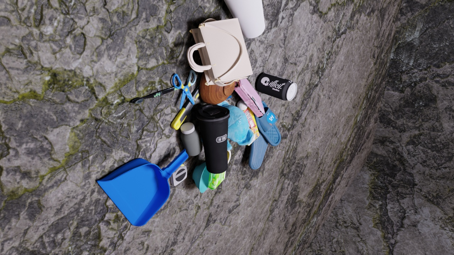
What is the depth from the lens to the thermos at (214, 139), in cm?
105.4
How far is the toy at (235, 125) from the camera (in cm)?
114.4
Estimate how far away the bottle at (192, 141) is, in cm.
105.2
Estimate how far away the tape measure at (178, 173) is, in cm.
110.0
